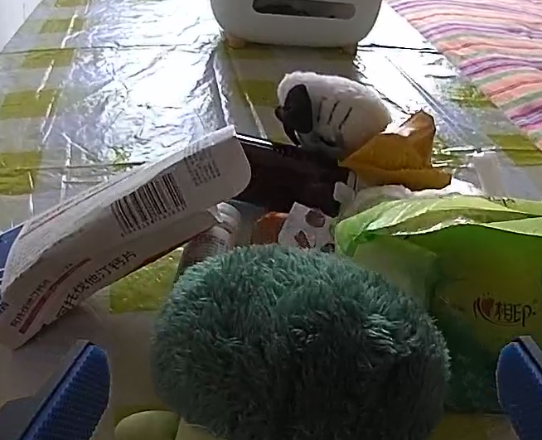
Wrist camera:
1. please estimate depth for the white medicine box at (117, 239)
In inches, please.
about 8.7 inches
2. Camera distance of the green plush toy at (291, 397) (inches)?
about 5.0 inches
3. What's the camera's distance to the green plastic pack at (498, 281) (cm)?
about 21.7 centimeters
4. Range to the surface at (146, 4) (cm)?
about 67.5 centimeters
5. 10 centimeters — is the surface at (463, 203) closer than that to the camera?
no
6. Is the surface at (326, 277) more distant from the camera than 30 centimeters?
no
